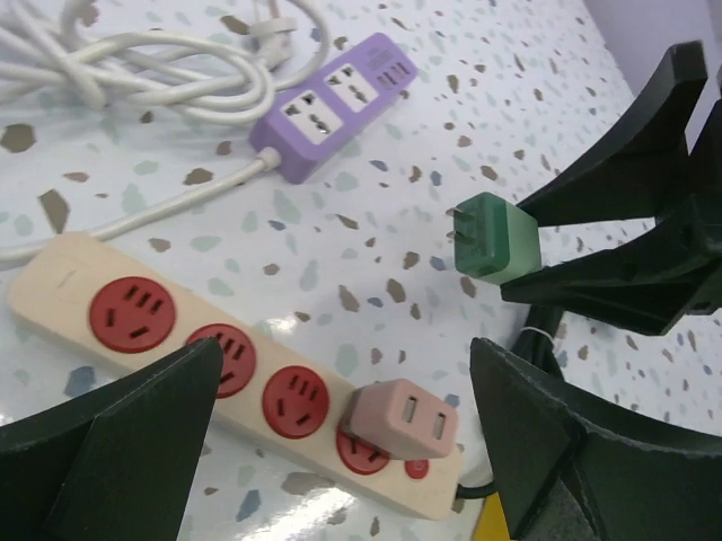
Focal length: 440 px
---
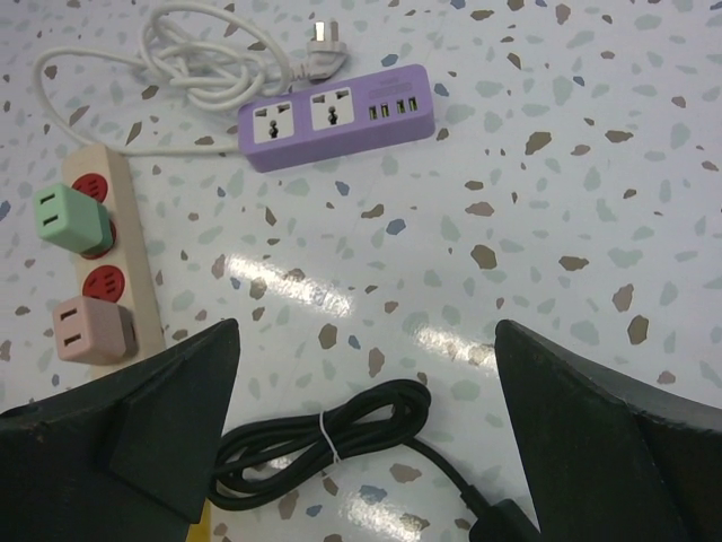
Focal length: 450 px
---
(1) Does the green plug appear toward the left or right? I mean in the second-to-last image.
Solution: Right
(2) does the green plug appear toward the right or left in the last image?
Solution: Left
